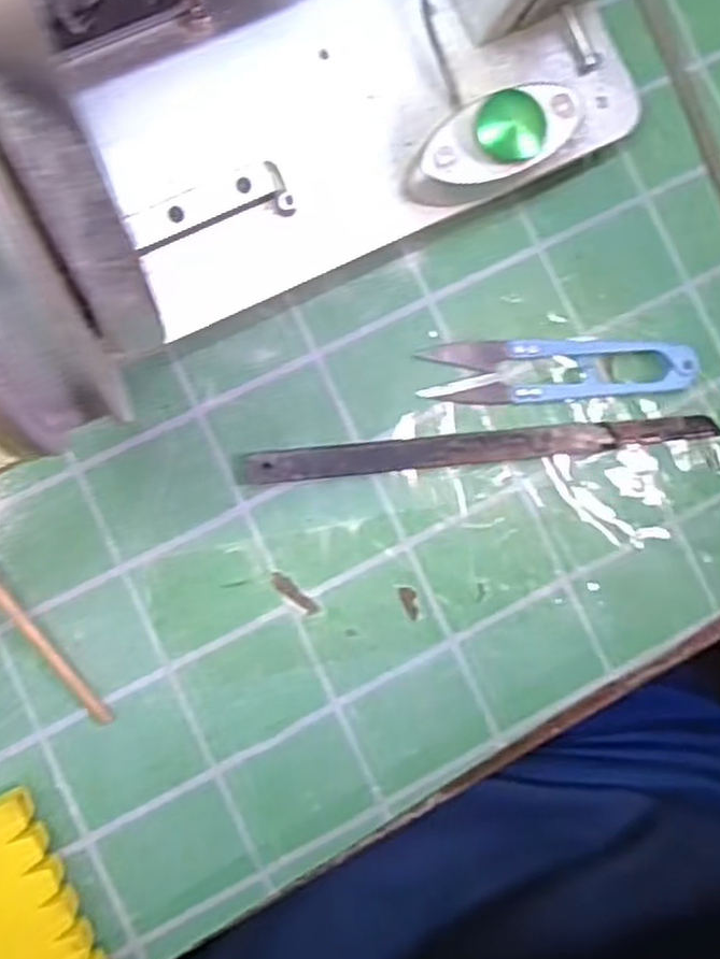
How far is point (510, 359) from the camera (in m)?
0.297
